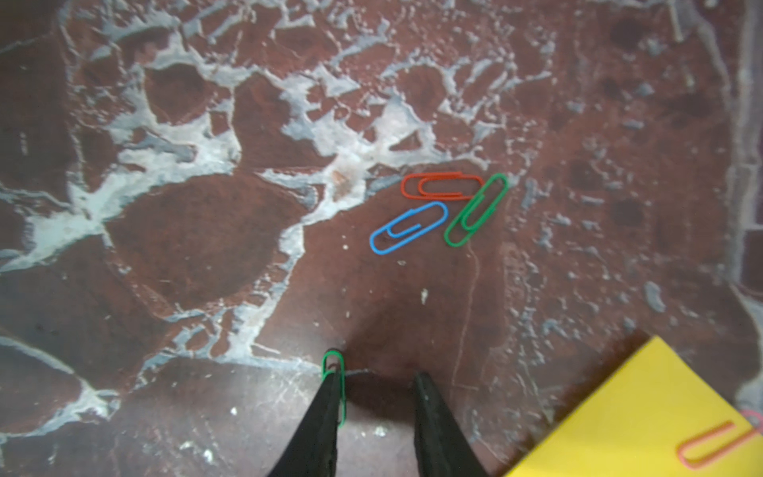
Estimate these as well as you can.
Q: How much space is there between your fingertips and the green paperclip at (478, 197), in centimetres? A rough figure will do. Leave out the unit.
A: 7
Q: Moving forward 1cm along where it's aimed, does the hand stay short of the red paperclip at (430, 176)? (Y/N)
A: Y
Q: To point my fingers straight at the red paperclip at (430, 176), up or down in my image?
A: up
Q: Figure out the distance from the fingertips to the yellow sheet at (655, 406). (Unit: centimetres) A rough figure will do. Leave out the unit.
A: 9
